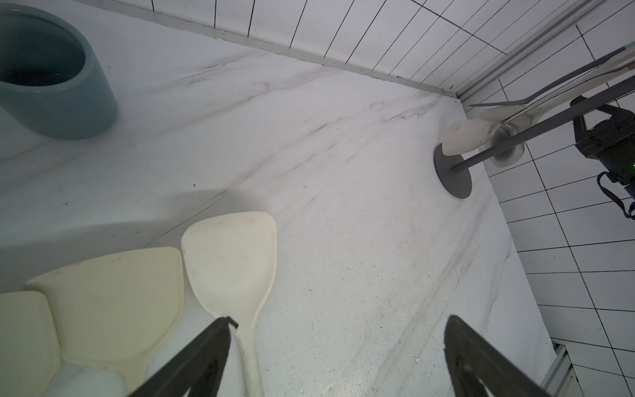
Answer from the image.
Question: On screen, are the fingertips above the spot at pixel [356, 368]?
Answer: yes

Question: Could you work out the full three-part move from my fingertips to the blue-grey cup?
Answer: 204 millimetres left; 79 millimetres up; 132 millimetres forward

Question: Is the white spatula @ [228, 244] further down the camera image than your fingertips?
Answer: no

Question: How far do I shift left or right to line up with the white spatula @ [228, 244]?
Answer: 103 millimetres left

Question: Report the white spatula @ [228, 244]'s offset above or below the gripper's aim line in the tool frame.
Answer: 54 millimetres down

